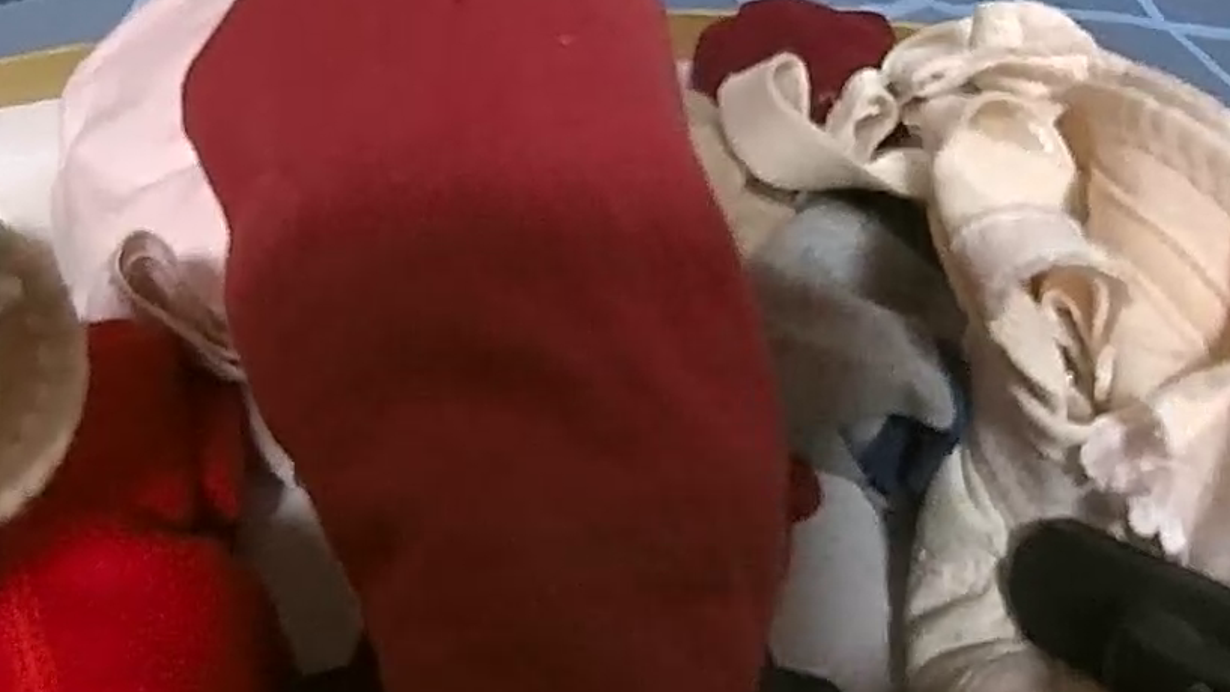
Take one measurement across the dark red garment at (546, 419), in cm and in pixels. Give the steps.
Physical span ≈ 4.5 cm
Edge pixels: (309, 493), (764, 352)
Apparent span = sqrt((764 - 309)^2 + (493 - 352)^2) = 476 px
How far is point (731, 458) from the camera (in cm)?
8.1
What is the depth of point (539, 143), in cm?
8.1
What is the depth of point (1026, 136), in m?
0.123
